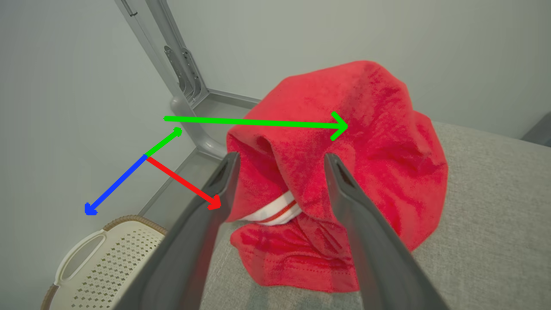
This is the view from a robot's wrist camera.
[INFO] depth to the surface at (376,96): 14 cm
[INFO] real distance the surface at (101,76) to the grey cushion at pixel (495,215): 54 cm
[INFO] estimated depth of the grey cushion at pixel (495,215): 15 cm
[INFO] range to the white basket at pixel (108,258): 46 cm
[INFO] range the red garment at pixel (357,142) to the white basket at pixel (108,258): 59 cm
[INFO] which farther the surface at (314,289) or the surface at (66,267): the surface at (66,267)
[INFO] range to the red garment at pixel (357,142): 15 cm
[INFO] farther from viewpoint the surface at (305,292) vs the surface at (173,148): the surface at (173,148)
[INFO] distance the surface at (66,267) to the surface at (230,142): 52 cm
